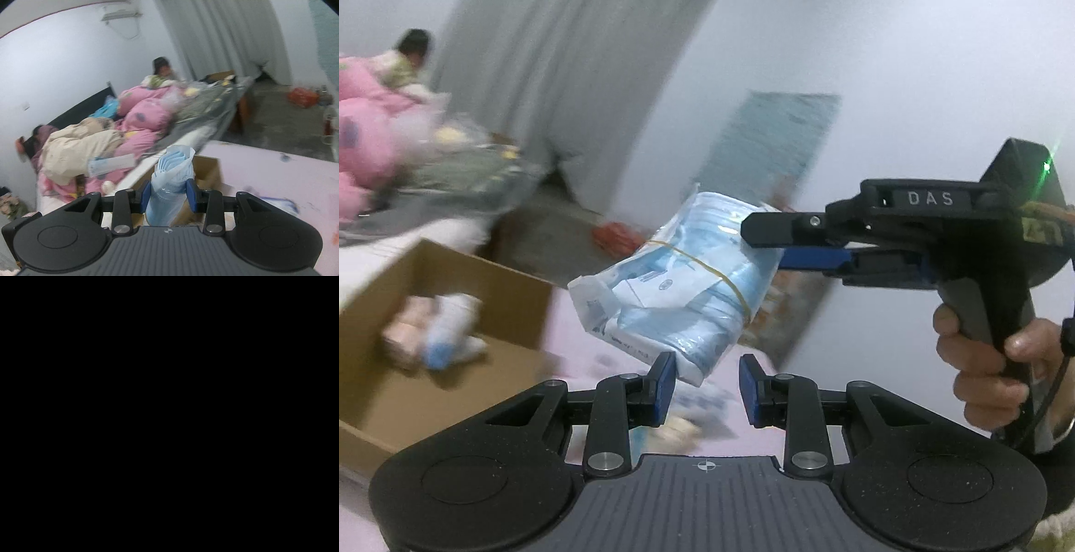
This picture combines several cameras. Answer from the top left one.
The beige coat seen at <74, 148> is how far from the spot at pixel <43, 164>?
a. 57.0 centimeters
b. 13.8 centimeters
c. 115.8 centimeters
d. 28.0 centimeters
d. 28.0 centimeters

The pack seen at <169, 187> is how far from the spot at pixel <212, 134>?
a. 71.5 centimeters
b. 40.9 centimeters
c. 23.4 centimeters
a. 71.5 centimeters

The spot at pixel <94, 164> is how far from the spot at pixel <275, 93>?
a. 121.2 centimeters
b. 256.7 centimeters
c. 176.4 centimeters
b. 256.7 centimeters

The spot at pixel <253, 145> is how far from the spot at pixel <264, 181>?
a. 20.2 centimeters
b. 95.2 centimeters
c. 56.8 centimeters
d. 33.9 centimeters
b. 95.2 centimeters

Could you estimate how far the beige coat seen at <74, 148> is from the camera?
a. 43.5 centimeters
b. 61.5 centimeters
b. 61.5 centimeters

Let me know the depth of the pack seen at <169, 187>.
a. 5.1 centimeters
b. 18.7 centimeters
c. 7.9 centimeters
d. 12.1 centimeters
d. 12.1 centimeters

